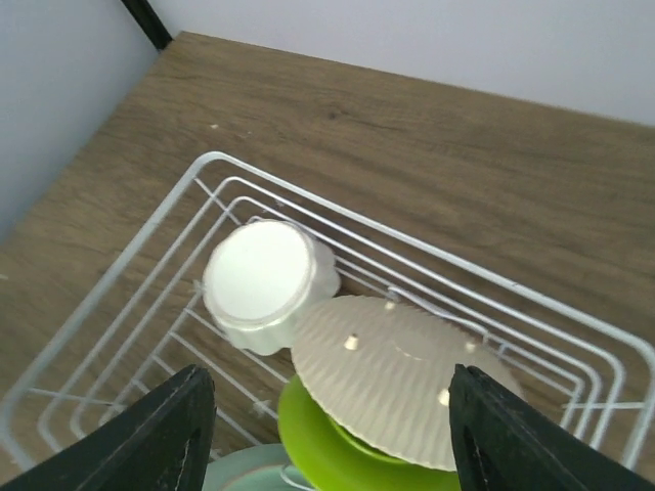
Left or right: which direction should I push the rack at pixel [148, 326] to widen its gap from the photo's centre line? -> left
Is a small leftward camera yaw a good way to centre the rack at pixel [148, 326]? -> yes
